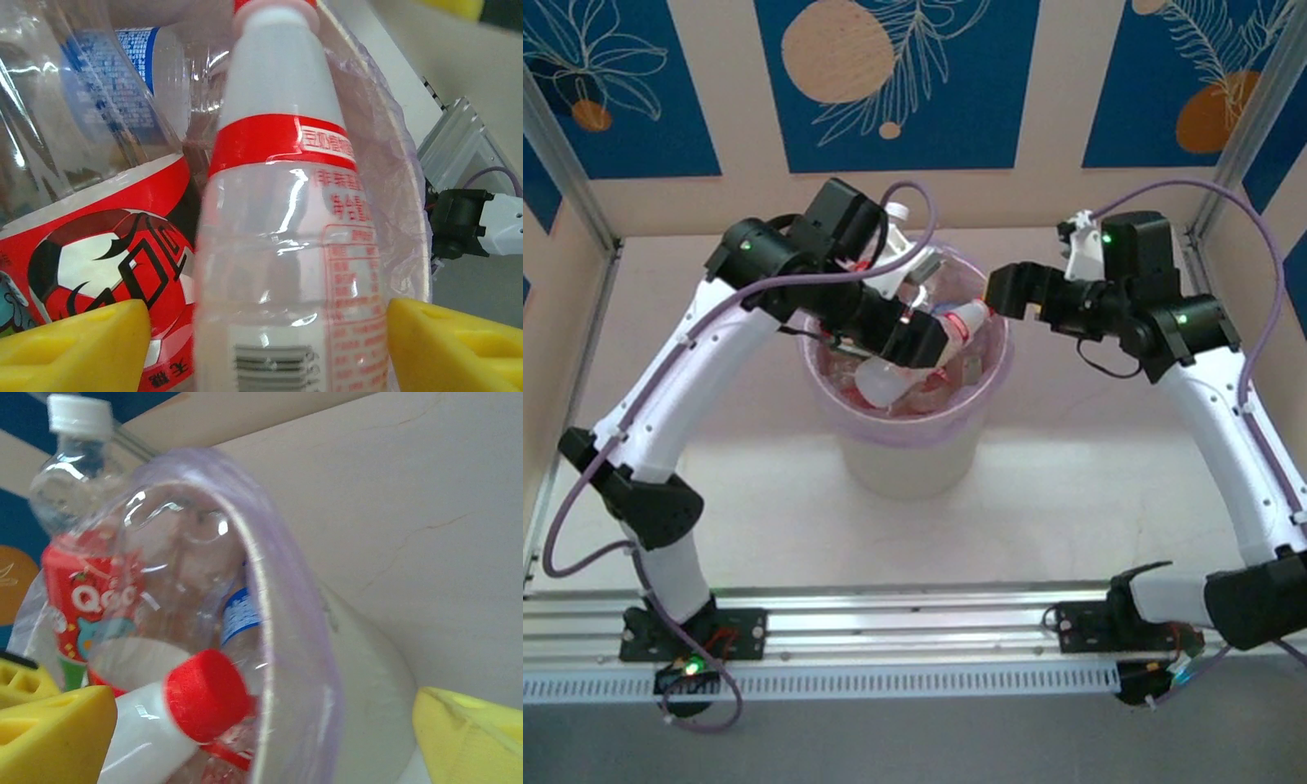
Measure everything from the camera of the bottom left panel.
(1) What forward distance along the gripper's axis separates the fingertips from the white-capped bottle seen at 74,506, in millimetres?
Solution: 121 mm
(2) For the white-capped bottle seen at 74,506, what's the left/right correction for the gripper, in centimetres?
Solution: Left 11.3 cm
